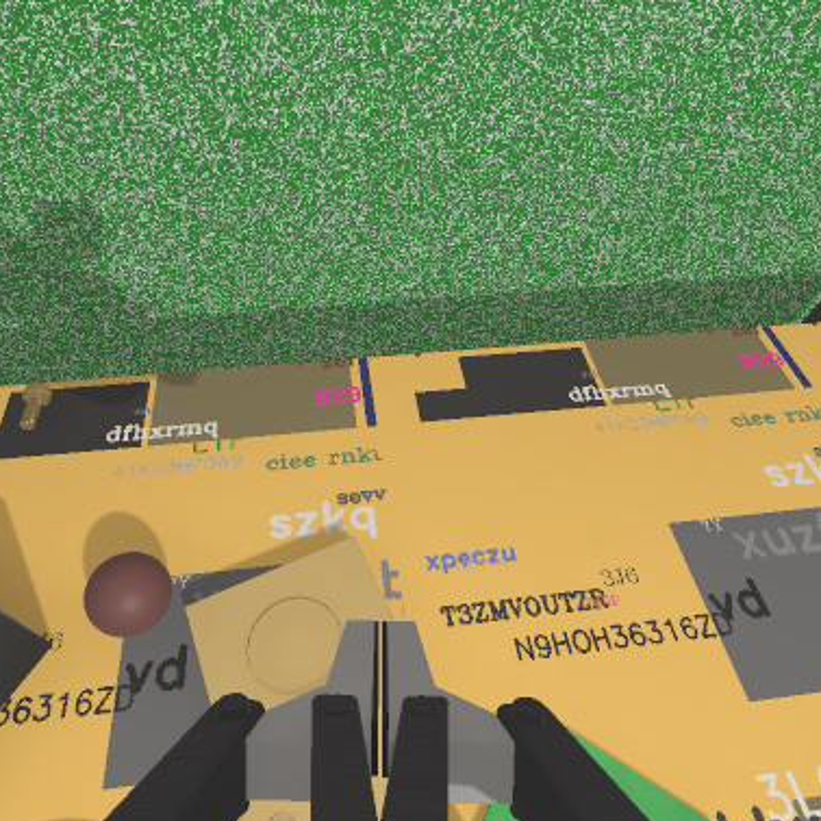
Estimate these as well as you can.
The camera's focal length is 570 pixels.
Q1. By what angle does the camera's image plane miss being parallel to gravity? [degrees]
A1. 53

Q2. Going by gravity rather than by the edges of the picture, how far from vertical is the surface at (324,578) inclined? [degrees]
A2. 90

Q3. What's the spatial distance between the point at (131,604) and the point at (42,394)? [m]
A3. 0.171

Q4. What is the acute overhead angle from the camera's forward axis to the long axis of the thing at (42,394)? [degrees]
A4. 11

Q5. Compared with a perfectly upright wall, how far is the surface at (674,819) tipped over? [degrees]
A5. 90

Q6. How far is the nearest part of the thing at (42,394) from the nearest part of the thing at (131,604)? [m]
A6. 0.121

